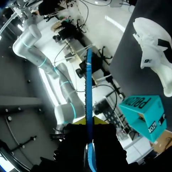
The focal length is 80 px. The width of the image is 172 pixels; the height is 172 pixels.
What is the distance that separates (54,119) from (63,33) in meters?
3.65

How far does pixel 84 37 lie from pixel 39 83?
2894mm

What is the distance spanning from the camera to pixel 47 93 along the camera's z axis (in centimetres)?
292.4

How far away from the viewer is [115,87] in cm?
303.2

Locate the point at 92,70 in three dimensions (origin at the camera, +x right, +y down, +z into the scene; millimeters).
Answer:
(190, -440, 2049)

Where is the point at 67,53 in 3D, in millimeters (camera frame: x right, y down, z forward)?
(-944, -1598, 3423)

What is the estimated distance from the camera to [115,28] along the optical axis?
1.08 meters

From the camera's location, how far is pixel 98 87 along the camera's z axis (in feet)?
10.07

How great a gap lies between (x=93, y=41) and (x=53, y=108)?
3077mm

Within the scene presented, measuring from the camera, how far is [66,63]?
11.090 ft

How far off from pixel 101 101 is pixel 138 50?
2.48 metres

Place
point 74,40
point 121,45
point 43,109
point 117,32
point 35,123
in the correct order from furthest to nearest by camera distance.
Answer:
point 74,40
point 43,109
point 35,123
point 117,32
point 121,45

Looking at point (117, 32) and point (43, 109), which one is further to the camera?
point (43, 109)

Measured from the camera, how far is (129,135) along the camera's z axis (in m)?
2.30

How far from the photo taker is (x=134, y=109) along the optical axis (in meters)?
0.37

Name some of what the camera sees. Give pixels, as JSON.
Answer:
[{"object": "insole", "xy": [89, 89]}, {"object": "white shoe", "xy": [158, 57]}]

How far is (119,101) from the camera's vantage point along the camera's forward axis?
2.98 m

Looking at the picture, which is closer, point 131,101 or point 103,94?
point 131,101
